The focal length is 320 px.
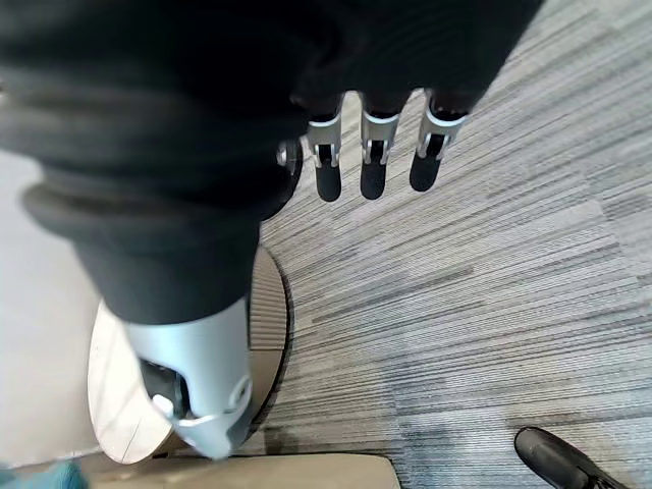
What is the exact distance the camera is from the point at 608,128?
517 millimetres

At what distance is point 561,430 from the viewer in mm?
487

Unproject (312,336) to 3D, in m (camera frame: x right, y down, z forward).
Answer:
(0.003, 0.190, 0.793)

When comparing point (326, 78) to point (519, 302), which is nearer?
point (326, 78)

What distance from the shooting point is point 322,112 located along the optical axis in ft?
0.35

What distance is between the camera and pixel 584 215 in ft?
1.70

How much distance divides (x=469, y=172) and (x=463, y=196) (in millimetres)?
48

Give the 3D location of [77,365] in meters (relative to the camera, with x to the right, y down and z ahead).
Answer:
(-0.685, 0.310, 0.945)

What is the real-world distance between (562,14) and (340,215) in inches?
22.33

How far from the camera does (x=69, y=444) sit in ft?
2.83

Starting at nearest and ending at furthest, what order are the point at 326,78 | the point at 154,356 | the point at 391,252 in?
the point at 326,78
the point at 154,356
the point at 391,252

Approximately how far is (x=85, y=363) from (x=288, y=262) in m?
0.69

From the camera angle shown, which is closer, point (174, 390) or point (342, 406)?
point (174, 390)

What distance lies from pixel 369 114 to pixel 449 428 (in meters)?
0.63

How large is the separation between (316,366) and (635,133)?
726mm

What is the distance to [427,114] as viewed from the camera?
104mm

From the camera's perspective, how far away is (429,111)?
100mm

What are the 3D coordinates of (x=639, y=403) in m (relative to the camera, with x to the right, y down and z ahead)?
(0.460, 0.202, 0.441)

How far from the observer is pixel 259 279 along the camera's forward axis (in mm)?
821

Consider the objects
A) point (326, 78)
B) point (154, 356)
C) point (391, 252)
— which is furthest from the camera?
point (391, 252)

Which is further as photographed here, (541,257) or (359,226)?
(359,226)

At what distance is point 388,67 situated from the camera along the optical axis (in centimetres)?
6.7

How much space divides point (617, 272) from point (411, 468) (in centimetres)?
48.1
